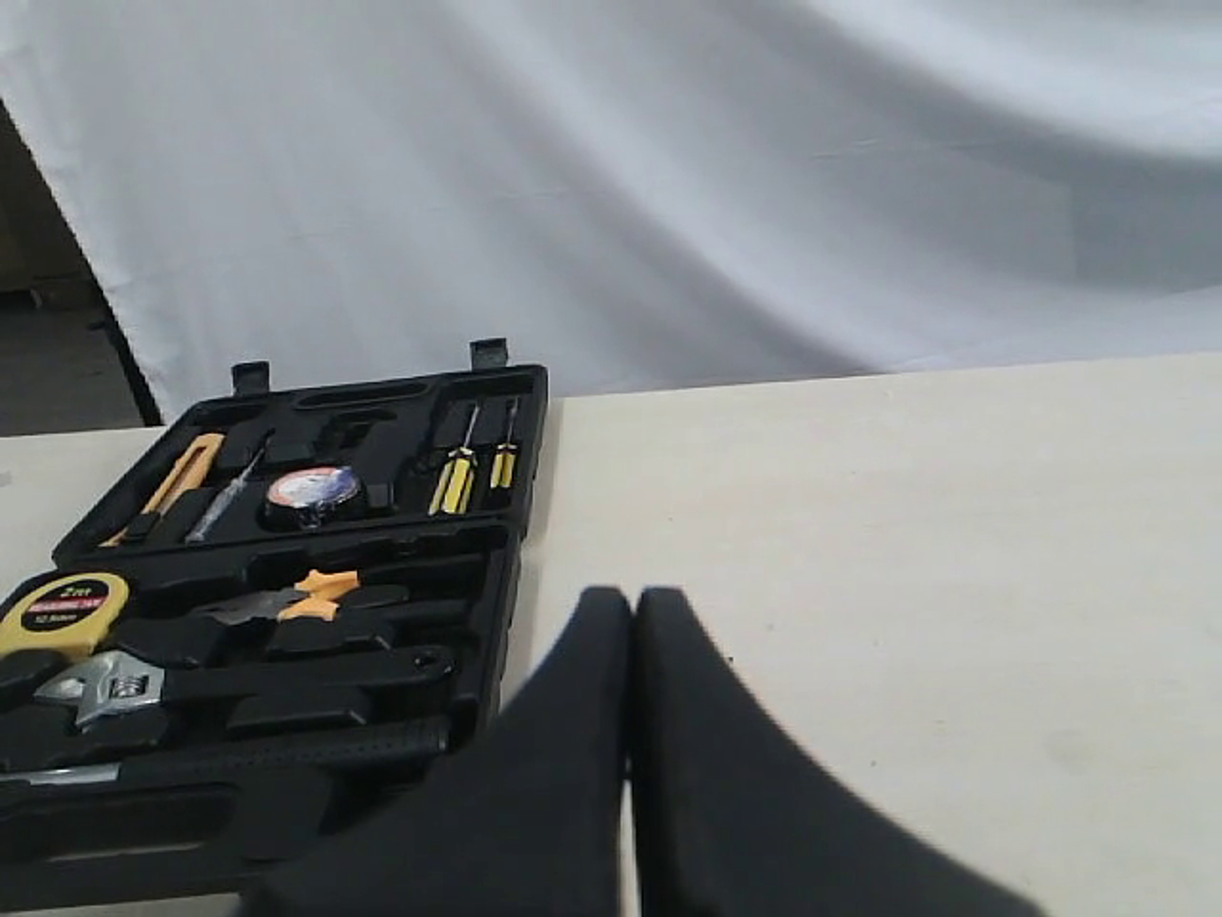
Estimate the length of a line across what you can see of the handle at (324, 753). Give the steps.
True span ≈ 12.9 cm
Endpoints: (121, 779), (447, 738)
Apparent span = √((447 - 121)² + (779 - 738)²) = 329 px
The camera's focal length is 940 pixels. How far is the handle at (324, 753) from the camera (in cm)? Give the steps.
Depth = focal length × true span / apparent span = 940 × 12.9 / 329 = 36.9 cm
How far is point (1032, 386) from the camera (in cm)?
64.0
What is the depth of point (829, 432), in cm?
61.8
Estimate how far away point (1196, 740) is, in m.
0.360
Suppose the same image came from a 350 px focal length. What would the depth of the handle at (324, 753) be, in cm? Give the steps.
Depth = focal length × true span / apparent span = 350 × 12.9 / 329 = 13.7 cm
